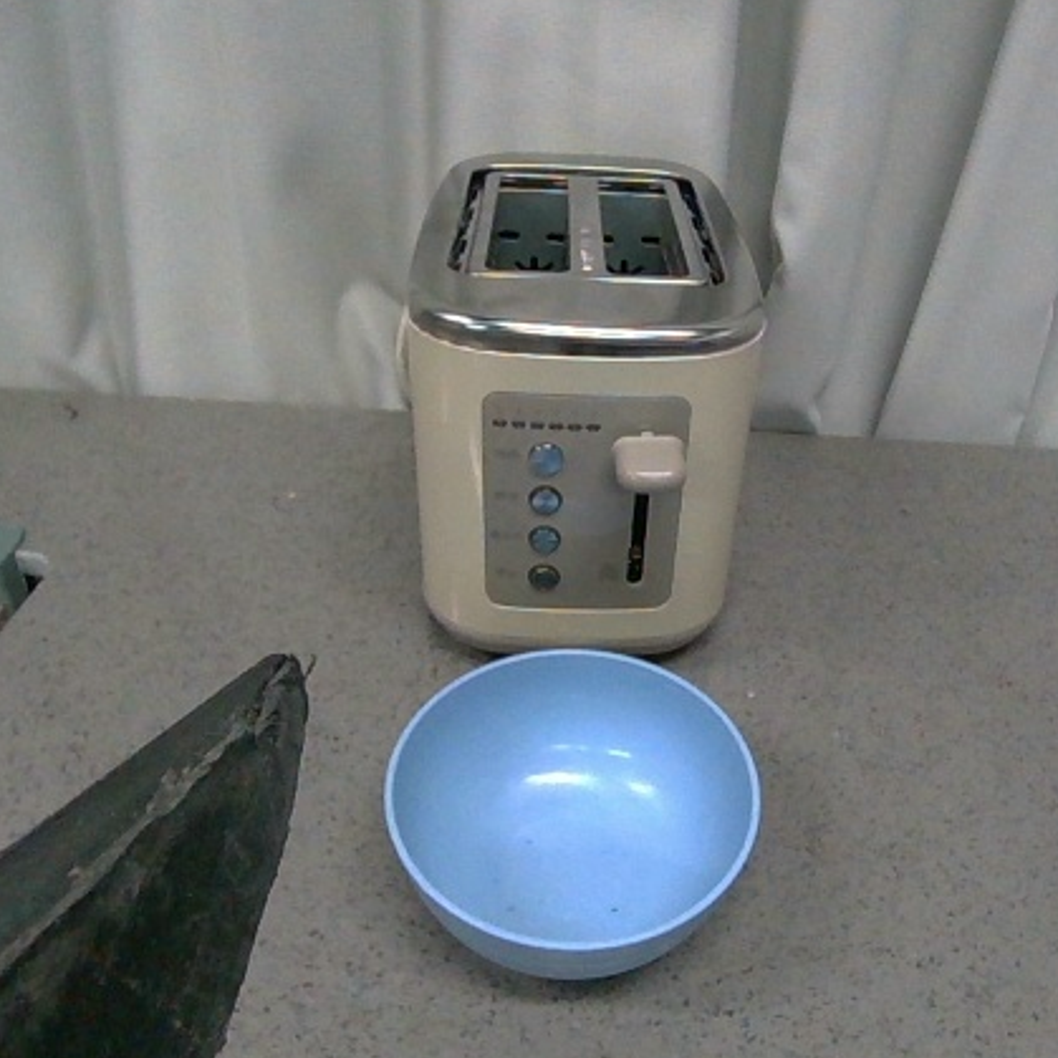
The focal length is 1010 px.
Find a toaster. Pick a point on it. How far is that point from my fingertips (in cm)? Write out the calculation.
Where the fingertips would meet: pixel (722, 690), depth ≈ 10.2 cm
Toaster: pixel (612, 468), depth ≈ 42.0 cm
Ahead = object depth − fingertip depth = 42.0 − 10.2 = 31.8 cm
Right of the fingertips ≈ -1.3 cm
Down from the fingertips ≈ -3.5 cm
Distance = √(ahead² + right² + down²) = √(31.8² + (-1.3)² + (-3.5)²) = 32.0 cm
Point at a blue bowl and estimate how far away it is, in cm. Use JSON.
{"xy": [574, 796], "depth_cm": 42.3}
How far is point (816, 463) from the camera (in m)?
0.682
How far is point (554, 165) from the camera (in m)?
0.560
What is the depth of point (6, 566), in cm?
54.2
